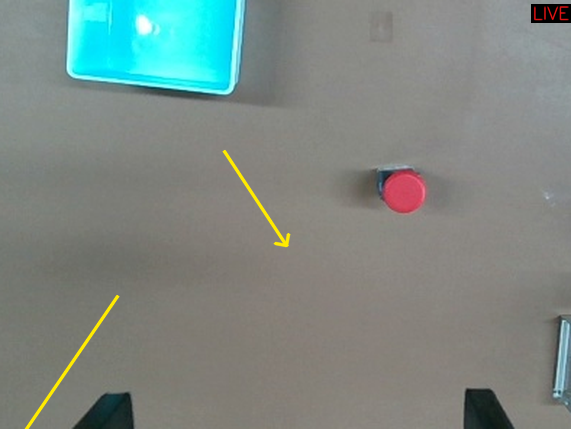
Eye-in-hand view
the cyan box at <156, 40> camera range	0.559m
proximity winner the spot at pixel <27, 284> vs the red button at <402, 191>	the red button at <402, 191>
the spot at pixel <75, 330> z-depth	0.630m
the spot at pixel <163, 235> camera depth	0.600m
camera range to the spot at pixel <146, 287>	0.614m
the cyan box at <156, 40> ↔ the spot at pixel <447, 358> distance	0.453m
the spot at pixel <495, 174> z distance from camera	0.565m
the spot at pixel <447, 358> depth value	0.614m
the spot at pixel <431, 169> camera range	0.568m
